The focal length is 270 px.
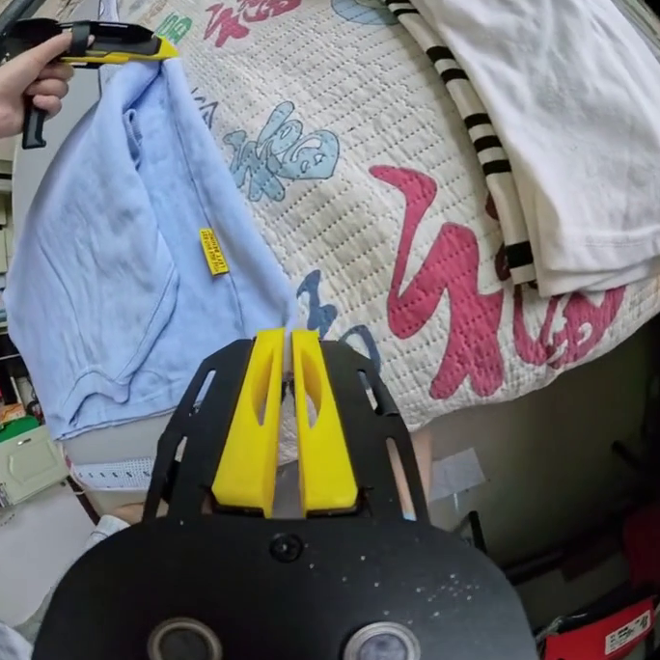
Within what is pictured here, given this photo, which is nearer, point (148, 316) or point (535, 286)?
point (535, 286)

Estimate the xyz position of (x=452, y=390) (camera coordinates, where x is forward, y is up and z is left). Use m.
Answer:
(0.187, -0.043, -0.090)

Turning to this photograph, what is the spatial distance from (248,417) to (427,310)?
0.454ft

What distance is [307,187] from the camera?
178 mm

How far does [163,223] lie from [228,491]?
23.6 centimetres

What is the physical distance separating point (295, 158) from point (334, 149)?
29 millimetres

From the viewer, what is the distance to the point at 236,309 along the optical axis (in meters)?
0.20

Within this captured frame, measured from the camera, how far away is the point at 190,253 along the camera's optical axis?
0.20 metres

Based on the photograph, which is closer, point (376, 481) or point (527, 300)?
point (376, 481)

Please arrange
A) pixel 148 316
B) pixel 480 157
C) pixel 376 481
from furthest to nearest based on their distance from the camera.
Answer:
pixel 148 316, pixel 480 157, pixel 376 481

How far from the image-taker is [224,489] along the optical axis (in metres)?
0.06

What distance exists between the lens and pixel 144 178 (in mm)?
197

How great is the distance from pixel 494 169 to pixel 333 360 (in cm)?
16.0

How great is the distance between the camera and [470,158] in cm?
15.4

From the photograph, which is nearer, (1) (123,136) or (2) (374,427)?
(2) (374,427)

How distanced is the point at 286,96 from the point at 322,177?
0.282ft

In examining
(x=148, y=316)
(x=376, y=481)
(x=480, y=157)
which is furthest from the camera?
(x=148, y=316)

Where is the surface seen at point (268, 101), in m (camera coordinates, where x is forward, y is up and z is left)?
(0.173, 0.187, 0.043)

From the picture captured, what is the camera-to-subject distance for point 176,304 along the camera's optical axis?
8.27 inches

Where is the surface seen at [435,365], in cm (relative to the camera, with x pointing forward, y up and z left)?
(18.0, -2.3, -7.3)

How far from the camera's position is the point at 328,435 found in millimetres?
73

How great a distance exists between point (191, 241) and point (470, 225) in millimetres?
212

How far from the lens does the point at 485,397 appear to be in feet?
0.63
